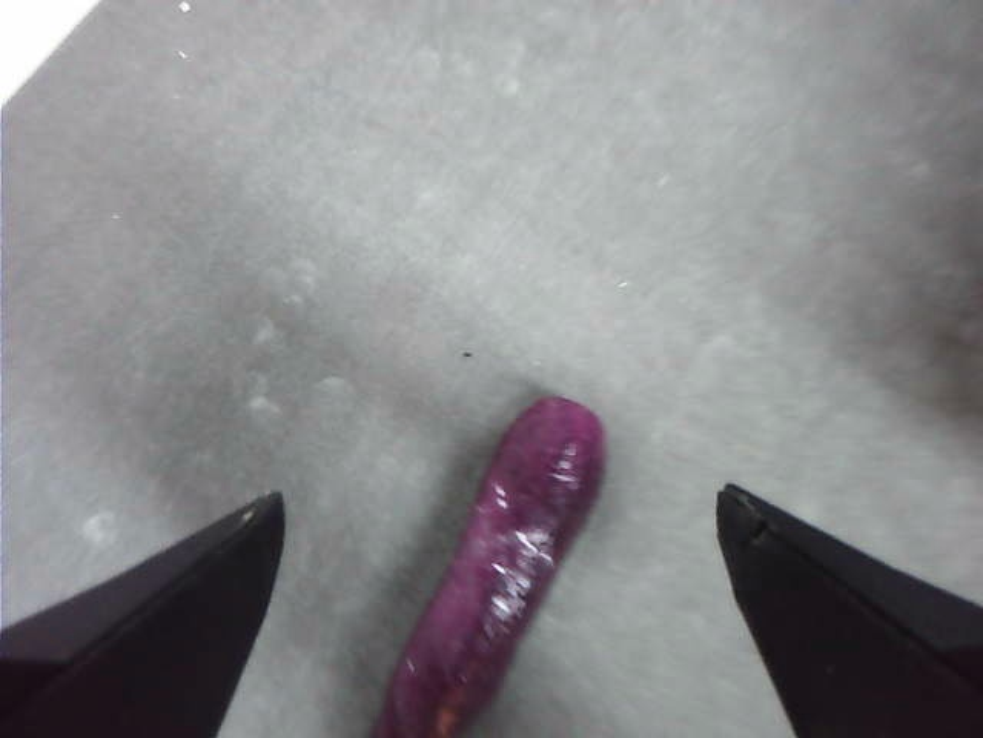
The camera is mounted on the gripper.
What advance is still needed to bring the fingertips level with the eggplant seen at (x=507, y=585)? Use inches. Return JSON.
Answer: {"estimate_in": 3.2}
